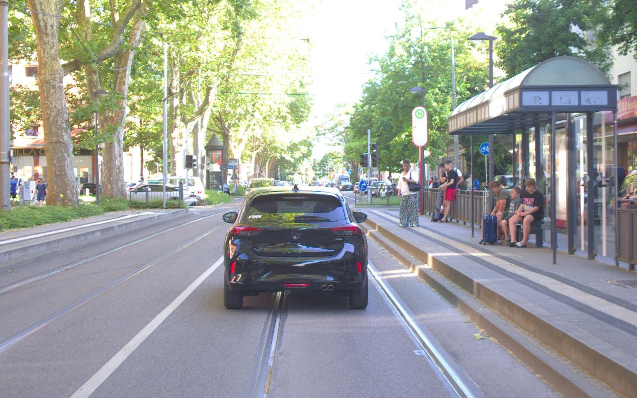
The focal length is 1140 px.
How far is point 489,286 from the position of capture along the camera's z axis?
12.9m

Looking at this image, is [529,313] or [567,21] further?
[567,21]

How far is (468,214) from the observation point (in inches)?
1277

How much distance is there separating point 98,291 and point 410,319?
204 inches

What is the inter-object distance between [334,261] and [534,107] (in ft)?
16.2

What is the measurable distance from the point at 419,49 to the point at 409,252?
187 ft

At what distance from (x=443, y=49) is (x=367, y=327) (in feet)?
212

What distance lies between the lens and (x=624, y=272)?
1502 centimetres

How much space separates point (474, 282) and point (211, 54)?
58963mm

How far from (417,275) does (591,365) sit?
967 centimetres

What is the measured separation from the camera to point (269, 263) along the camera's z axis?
41.2 ft

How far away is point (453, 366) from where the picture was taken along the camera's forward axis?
9461 millimetres

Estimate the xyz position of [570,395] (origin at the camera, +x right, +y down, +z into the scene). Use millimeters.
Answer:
(1756, 1378, 7867)

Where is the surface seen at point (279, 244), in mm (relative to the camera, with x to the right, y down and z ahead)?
(-414, 554, 12693)

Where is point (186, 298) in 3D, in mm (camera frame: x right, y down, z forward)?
(-1648, 1306, 14438)

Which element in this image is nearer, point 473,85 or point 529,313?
point 529,313

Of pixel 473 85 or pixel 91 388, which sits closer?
pixel 91 388

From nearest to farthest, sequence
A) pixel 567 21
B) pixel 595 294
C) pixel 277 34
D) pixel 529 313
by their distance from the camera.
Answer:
pixel 529 313
pixel 595 294
pixel 567 21
pixel 277 34

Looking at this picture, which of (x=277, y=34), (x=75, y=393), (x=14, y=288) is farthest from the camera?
(x=277, y=34)

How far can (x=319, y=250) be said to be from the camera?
12565 mm

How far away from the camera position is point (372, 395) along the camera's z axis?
8.08 m

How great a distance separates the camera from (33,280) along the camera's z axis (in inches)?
701

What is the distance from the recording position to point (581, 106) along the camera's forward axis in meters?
16.1
